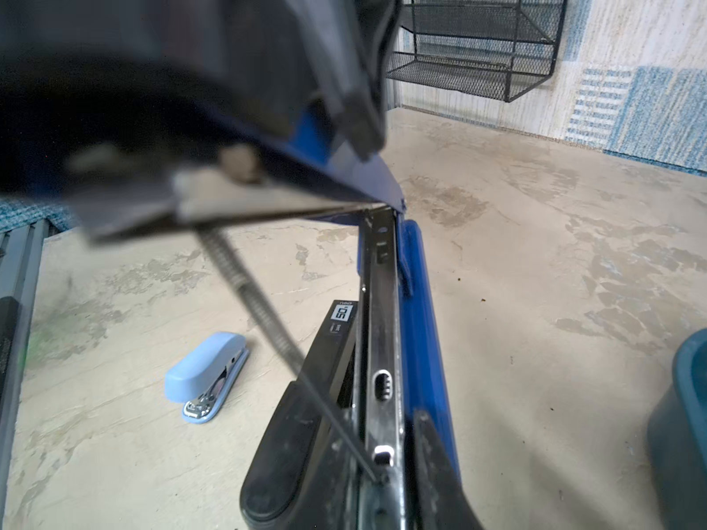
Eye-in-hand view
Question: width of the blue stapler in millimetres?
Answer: 40 millimetres

